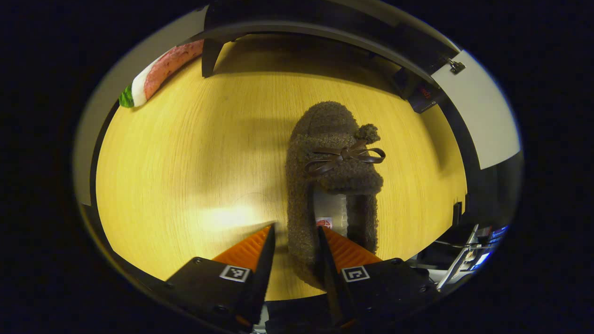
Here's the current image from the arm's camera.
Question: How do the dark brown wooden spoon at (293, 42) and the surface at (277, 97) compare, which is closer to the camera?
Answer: No dark brown wooden spoon in this image

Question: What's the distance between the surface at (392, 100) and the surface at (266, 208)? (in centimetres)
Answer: 35.8 centimetres

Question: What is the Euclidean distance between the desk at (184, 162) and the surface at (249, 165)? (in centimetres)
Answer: 9.8 centimetres

